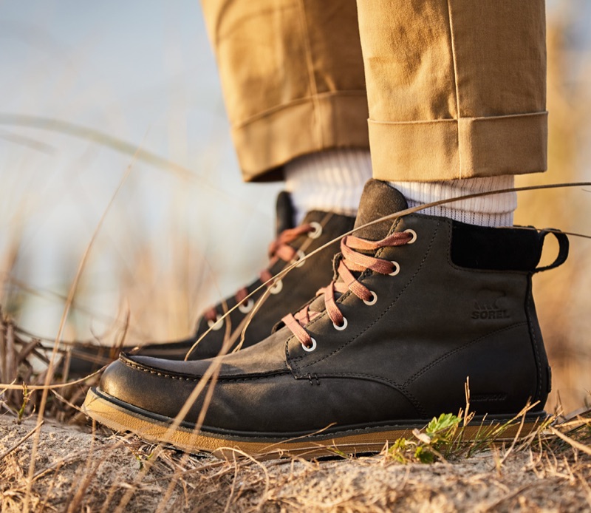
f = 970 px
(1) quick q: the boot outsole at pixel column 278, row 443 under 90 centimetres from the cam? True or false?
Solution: true
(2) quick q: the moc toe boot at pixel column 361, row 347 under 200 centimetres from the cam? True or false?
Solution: true
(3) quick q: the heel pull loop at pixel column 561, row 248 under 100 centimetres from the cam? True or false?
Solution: true
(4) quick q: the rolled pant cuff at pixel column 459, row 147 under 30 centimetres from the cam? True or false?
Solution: false
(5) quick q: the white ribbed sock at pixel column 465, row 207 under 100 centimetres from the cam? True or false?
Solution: true
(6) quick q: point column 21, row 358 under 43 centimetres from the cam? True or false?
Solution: false
